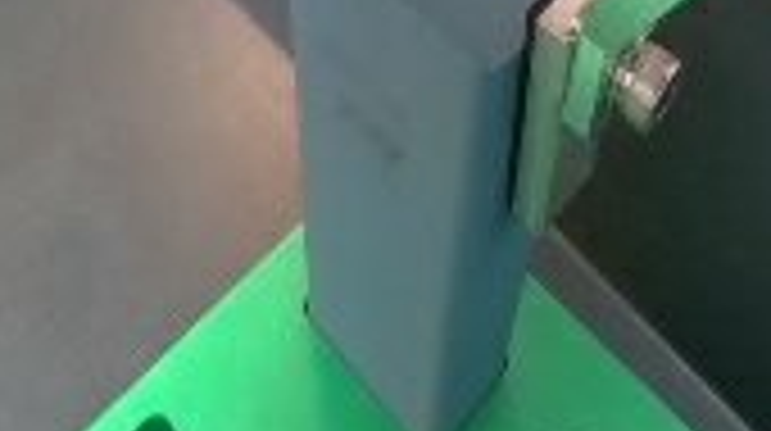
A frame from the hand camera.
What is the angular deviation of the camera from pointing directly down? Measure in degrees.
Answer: 39
